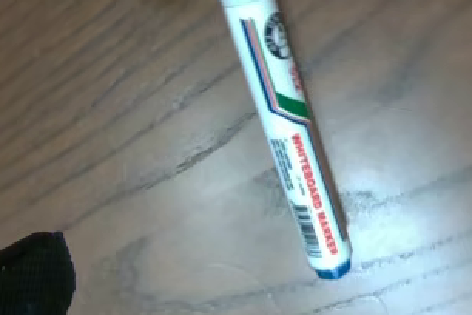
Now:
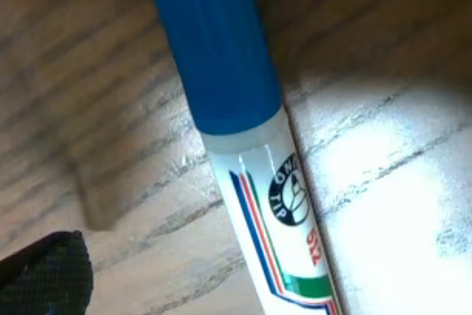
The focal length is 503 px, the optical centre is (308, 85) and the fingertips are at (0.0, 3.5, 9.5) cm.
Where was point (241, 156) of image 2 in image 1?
[245, 7]
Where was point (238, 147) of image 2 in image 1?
[243, 1]
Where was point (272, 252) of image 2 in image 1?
[269, 79]
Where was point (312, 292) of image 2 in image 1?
[296, 111]
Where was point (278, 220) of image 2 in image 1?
[271, 53]
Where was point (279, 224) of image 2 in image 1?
[272, 57]
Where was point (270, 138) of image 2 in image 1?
out of view
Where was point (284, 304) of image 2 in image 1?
[278, 119]
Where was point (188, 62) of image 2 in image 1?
out of view
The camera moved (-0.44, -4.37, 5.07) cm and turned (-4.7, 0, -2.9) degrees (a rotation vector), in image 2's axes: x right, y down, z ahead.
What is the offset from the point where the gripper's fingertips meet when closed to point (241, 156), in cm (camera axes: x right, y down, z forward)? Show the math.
Match in image 1: (245, 7)
Lens distortion: small
With the camera's turn undone = (245, 7) rotated by (4.7, 0, 2.9) degrees = (249, -39)
Shift in y = -39 - 156 = -195 px
Pixels from centre = -39 - 85 = -124 px
Depth = (focal length * move down - pixels from centre * move ahead) / shift = (503 * (-4.37) - (-124) * 5.07) / (-195) = (-2198.11 - (-628.68)) / (-195) = -1569.43 / (-195) = 8.0 cm
Right of the camera = (x - centre x) * depth / focal length = (241 - 308) * 8.0 / 503 = -1.1 cm
Down from the camera = (y - centre y) * depth / focal length = (156 - 85) * 8.0 / 503 = 1.1 cm
Offset = (right, down, depth) - fingertips = (-1.1, 1.1, 8.0) - (0.0, 3.5, 9.5) = (-1.1, -2.4, -1.5) cm
If I closed now, would that point be between the fingertips? no
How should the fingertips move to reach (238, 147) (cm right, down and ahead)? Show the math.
Match in image 1: (243, 1)
Lens distortion: small
With the camera's turn undone = (243, 1) rotated by (4.7, 0, 2.9) degrees = (247, -45)
Shift in y = -45 - 147 = -192 px
Pixels from centre = -45 - 85 = -130 px
Depth = (focal length * move down - pixels from centre * move ahead) / shift = (503 * (-4.37) - (-130) * 5.07) / (-192) = (-2198.11 - (-659.1)) / (-192) = -1539.01 / (-192) = 8.0 cm
Right of the camera = (x - centre x) * depth / focal length = (238 - 308) * 8.0 / 503 = -1.1 cm
Down from the camera = (y - centre y) * depth / focal length = (147 - 85) * 8.0 / 503 = 1.0 cm
Offset = (right, down, depth) - fingertips = (-1.1, 1.0, 8.0) - (0.0, 3.5, 9.5) = (-1.1, -2.5, -1.5) cm
If I closed now, would that point be between the fingertips? no
